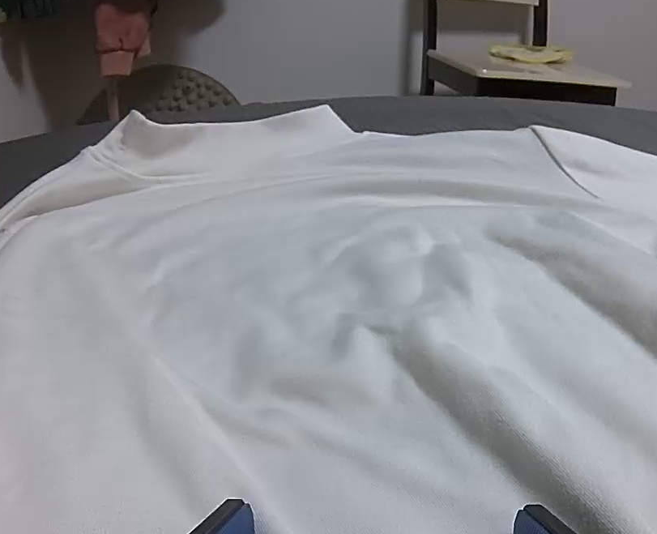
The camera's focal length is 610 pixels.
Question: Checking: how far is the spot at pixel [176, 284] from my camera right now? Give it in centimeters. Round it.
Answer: 26 centimeters

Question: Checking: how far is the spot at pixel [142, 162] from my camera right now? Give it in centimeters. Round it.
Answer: 38 centimeters

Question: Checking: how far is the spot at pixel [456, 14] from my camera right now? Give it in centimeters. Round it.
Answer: 156 centimeters

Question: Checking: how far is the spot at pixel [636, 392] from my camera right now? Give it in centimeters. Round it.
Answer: 19 centimeters

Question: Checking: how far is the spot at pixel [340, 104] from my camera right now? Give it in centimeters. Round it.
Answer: 57 centimeters

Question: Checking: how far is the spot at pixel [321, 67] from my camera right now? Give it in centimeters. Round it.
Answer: 163 centimeters

